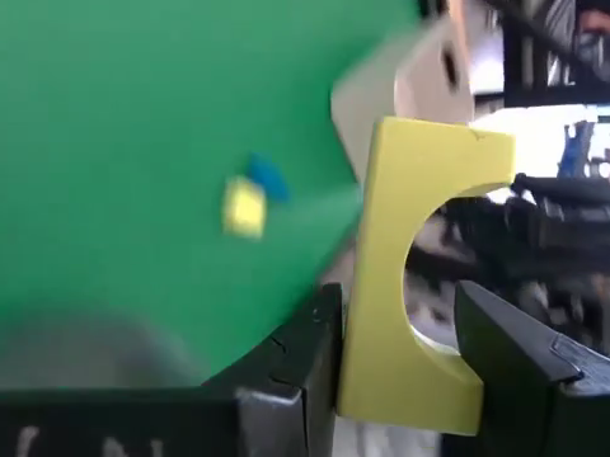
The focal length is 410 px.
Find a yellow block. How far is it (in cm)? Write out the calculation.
Position in the image: (244, 205)
Edges: (244, 179), (244, 235)
Apparent size = 235 - 179 = 56 px
Real size ≈ 4.6 cm
Distance from the camera = focal length · real size / apparent size = 410 · 4.6 / 56 = 33.7 cm
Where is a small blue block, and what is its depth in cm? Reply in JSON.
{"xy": [264, 175], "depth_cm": 34.8}
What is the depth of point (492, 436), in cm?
7.8
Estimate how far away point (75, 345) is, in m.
0.240
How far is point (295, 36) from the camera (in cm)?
37.6
